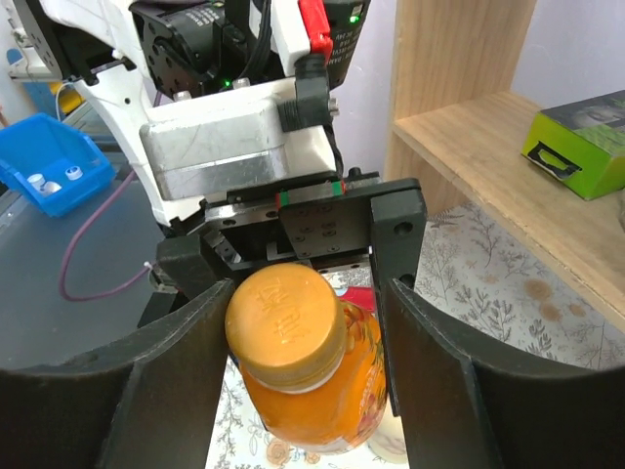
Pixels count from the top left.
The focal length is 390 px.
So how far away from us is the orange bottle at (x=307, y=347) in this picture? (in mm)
I'd estimate 117 mm.
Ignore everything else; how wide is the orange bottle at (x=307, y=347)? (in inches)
Just about 2.4 in.
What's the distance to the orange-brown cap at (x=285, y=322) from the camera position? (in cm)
12.2 cm.
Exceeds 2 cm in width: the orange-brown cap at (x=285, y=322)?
Yes
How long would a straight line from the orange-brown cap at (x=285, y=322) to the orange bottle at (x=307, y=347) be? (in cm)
About 1.1 cm apart.
